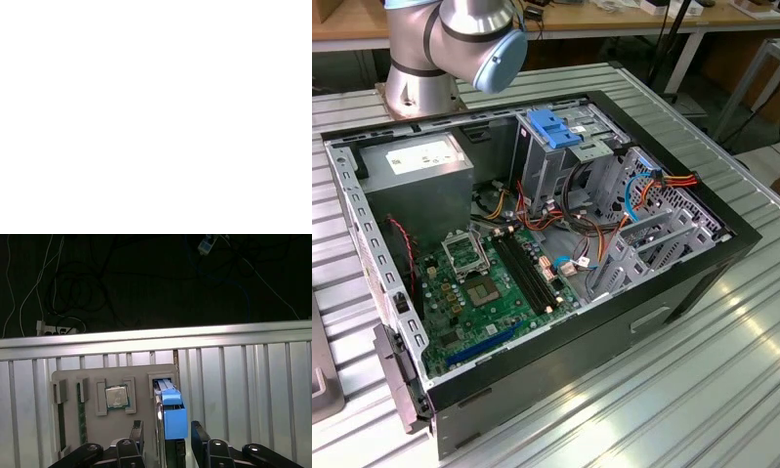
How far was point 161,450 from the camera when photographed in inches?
7.07

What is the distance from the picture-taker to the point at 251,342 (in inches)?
13.24

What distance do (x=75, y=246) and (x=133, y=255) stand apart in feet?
1.174

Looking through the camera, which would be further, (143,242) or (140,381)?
(143,242)

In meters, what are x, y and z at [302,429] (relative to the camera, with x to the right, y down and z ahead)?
(0.262, 0.135, 0.339)

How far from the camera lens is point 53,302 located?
1161 mm

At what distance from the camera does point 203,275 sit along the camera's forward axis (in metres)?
1.168

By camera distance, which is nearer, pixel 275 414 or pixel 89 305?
pixel 275 414

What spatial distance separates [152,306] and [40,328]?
2.217 ft

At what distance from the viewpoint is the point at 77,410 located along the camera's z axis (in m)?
0.316

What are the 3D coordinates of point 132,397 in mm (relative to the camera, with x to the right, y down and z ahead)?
(-38, 72, 313)

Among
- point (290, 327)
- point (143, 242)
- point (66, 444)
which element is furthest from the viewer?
point (143, 242)

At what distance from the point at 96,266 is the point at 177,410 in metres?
1.201

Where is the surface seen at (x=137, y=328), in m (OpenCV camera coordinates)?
(-0.110, -0.151, 1.161)

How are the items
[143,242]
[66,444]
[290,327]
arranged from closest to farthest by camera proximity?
[66,444] < [290,327] < [143,242]

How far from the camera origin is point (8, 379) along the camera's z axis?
32.2 centimetres

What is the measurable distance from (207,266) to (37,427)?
1.185m

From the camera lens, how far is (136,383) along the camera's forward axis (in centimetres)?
32.1

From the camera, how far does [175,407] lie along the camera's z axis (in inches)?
6.95

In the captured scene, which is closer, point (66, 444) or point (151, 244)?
point (66, 444)

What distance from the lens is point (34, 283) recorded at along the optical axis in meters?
1.166

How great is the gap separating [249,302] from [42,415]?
4.015 ft

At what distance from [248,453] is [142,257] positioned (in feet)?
4.054
